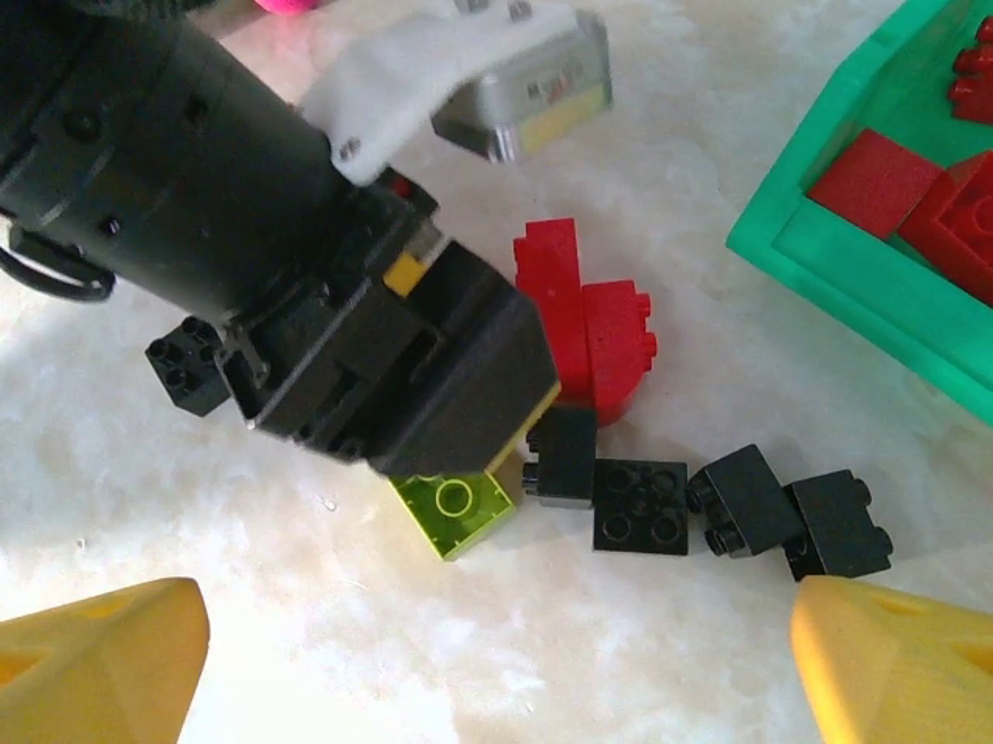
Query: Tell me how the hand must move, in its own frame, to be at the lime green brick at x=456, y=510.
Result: Left: 0.015 meters, down: 0.068 meters and forward: 0.111 meters.
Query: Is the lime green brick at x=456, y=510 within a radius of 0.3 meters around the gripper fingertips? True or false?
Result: True.
